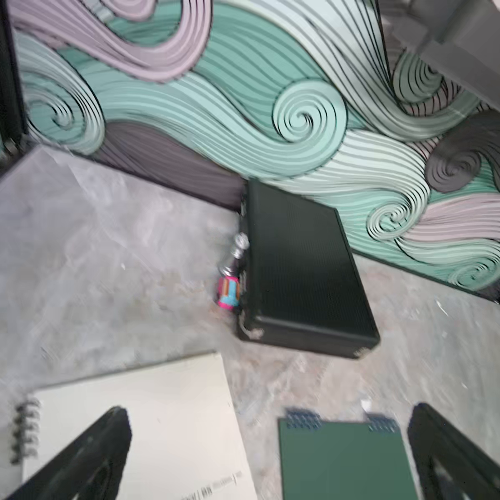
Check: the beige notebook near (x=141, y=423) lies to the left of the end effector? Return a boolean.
True

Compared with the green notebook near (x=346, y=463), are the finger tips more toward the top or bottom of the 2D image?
Top.

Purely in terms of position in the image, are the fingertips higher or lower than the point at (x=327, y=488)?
Higher.

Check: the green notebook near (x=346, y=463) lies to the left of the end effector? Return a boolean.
False

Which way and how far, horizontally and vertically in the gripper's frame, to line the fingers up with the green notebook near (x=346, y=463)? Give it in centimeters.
Right by 9.2 centimeters, then down by 27.1 centimeters.

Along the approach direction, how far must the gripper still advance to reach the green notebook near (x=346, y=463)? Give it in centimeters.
13.0 centimeters.

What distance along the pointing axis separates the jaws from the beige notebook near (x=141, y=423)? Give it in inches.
4.5 inches.

